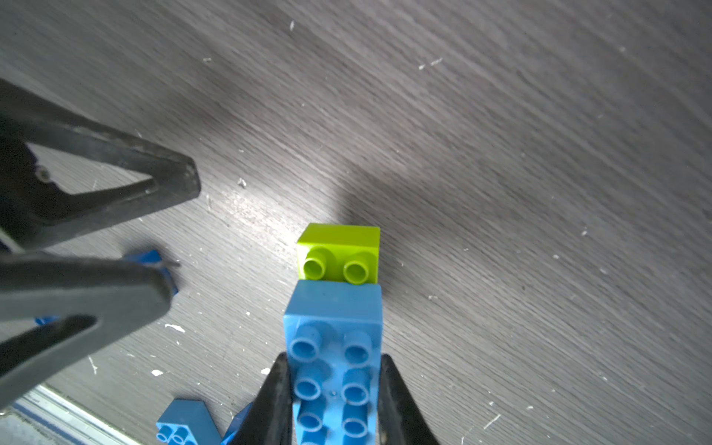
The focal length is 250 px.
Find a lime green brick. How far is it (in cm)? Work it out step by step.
Pixel: (337, 251)
Endpoints: (297, 251), (378, 256)
Apparent span = √((378 - 297)² + (256 - 251)²) = 81 px
Actual span ≈ 2.9 cm
Distance = focal length × actual span / apparent span = 250 × 2.9 / 81 = 9.0 cm
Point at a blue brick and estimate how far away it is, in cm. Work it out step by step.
Pixel: (335, 312)
Endpoints: (289, 362), (379, 362)
Apparent span = 379 - 289 = 90 px
Actual span ≈ 2.9 cm
Distance = focal length × actual span / apparent span = 250 × 2.9 / 90 = 8.1 cm
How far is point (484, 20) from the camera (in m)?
0.092
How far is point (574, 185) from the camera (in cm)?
10.5
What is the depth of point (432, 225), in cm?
12.2
